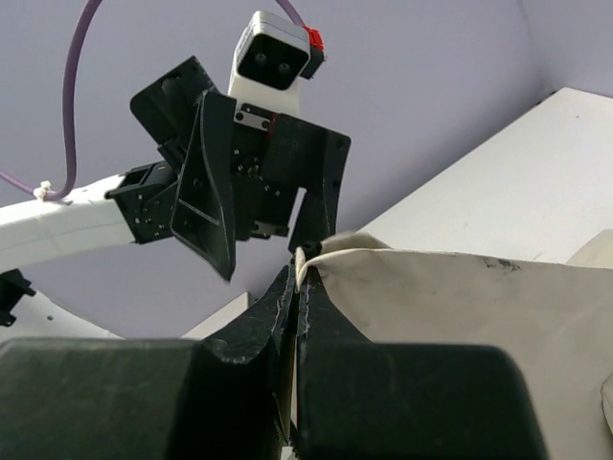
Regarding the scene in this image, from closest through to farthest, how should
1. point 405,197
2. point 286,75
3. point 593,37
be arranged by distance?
1. point 286,75
2. point 593,37
3. point 405,197

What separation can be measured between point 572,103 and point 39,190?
2.377 ft

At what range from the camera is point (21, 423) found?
0.029m

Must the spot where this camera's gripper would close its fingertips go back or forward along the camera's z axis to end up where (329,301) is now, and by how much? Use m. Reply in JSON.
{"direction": "back", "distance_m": 0.044}

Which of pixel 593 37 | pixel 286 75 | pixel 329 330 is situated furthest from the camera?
pixel 593 37

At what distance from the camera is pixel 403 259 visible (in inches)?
6.62

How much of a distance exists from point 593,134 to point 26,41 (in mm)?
818

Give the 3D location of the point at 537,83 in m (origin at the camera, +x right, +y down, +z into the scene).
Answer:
(0.411, -0.265, 0.685)

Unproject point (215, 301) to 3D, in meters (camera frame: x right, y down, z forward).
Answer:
(-0.222, 0.166, 0.849)

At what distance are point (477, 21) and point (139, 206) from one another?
0.604m

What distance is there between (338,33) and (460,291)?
21.13 inches

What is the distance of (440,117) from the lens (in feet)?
2.284

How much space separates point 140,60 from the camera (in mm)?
570

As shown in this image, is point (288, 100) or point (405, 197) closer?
point (288, 100)

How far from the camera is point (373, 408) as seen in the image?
0.030 meters

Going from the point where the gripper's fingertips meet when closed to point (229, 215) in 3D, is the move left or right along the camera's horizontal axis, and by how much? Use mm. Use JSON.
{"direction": "left", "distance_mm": 42}

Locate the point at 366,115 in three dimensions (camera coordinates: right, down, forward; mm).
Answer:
(94, -202, 676)

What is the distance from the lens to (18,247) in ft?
1.159

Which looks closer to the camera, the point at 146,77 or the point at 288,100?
the point at 288,100

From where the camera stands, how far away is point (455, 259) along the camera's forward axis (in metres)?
0.180

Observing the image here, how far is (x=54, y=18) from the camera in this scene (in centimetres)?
52.9

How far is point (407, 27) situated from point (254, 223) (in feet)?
1.642

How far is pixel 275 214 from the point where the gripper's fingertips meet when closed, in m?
0.137

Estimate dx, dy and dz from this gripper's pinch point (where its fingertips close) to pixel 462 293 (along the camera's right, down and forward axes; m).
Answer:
(0.080, 0.015, 0.039)

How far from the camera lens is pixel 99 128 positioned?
613mm

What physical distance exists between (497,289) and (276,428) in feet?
0.536
